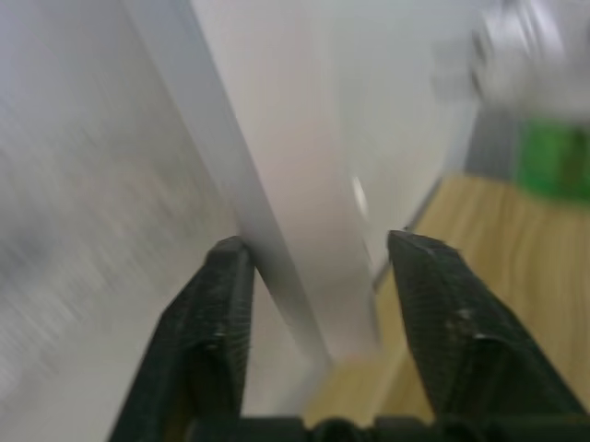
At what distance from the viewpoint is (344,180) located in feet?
0.258

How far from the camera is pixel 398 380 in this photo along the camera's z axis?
0.317m

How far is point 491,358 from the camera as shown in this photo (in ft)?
0.202

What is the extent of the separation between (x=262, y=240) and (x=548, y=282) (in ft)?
1.384

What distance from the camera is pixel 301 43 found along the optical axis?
0.066 metres

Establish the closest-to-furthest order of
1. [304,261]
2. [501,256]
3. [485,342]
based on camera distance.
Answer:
[485,342] < [304,261] < [501,256]

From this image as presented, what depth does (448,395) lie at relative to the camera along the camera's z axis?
0.067 meters

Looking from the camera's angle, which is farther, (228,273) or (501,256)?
(501,256)

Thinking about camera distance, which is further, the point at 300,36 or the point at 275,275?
the point at 275,275

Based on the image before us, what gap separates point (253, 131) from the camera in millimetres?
71

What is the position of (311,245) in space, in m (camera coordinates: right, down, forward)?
(0.004, 0.006, 0.082)

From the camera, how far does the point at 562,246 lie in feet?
1.418

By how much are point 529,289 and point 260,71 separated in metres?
0.424

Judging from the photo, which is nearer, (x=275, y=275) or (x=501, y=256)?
(x=275, y=275)

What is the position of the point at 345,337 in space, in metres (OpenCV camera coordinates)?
(0.014, 0.032, 0.098)

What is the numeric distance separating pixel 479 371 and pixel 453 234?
44.3 centimetres

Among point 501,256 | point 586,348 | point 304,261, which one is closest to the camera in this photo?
point 304,261

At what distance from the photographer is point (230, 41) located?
6.3 centimetres

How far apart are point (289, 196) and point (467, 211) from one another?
0.494 m

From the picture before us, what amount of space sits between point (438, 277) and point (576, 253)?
1.517 feet

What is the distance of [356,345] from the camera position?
100mm

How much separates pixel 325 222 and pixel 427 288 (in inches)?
1.00

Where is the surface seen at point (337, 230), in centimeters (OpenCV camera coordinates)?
(1.0, 0.2, 8.1)
